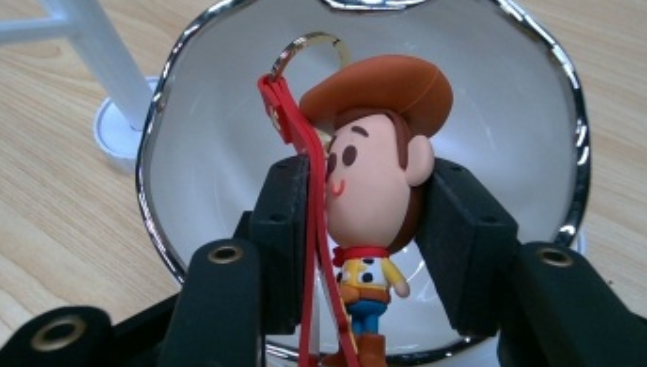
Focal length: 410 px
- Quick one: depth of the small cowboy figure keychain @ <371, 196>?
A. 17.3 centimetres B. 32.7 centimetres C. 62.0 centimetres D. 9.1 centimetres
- D
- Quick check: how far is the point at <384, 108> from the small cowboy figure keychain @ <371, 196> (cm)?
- 2.3 centimetres
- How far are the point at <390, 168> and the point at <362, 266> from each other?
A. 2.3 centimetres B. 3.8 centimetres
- A
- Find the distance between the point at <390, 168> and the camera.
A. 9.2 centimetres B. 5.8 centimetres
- A
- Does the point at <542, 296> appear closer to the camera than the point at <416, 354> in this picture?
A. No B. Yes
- B
